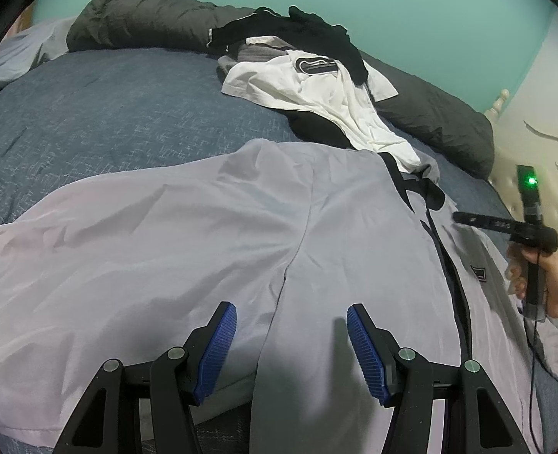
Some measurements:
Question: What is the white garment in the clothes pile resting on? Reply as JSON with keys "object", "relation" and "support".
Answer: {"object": "white garment", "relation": "on", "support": "bed"}

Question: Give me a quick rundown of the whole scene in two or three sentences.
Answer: A pale grey garment is spread across a bed, with a small pile of folded or bunched clothes behind it. Blue-tipped gripper fingers show at the bottom of the frame. At the right edge, a hand is holding another gripper-like device with a green light on it.

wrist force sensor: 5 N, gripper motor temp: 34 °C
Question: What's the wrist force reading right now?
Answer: The wrist force sensor reads 5 N.

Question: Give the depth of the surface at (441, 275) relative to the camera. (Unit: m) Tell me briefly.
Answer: Depth: 0.224 m.

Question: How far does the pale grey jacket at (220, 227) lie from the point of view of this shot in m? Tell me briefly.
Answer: Estimated at 0.154 m.

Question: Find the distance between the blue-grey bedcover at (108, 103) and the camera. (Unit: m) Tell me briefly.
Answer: Roughly 0.253 m from the viewpoint.

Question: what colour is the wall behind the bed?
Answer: The wall is mostly pale turquoise green.

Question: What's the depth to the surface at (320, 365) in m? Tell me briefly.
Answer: Close to 0.114 m.

